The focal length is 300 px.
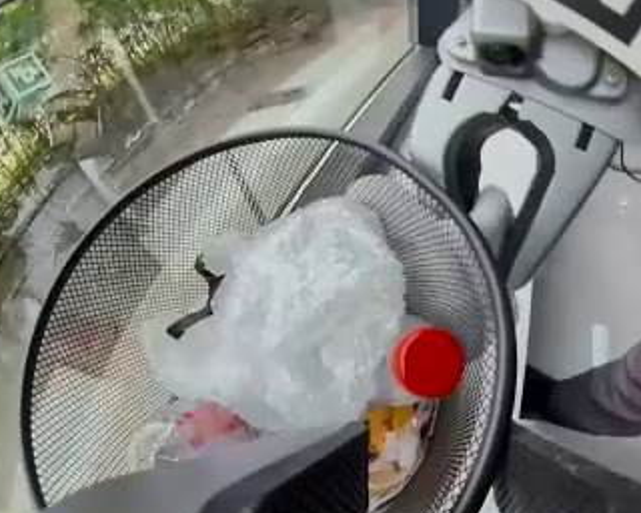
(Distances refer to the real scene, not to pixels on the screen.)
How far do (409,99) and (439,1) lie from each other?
1.099ft

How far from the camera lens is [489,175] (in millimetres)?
471

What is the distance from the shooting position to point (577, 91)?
8.4 cm

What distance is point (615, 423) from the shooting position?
0.277 meters

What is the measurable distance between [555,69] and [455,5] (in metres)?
0.813

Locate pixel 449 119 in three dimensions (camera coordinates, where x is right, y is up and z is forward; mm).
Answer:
(58, 68, 131)

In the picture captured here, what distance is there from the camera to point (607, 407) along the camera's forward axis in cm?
28.9

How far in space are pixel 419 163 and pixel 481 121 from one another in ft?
0.124

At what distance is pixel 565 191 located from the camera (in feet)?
0.352

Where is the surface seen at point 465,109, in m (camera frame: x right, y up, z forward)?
(0.064, 0.071, 0.124)

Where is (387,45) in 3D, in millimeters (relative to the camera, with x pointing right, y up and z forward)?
(139, 551, 697)

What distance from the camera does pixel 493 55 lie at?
0.094 meters

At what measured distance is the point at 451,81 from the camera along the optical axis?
12.5 cm

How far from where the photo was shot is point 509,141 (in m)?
0.504

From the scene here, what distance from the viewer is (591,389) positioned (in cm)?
33.6
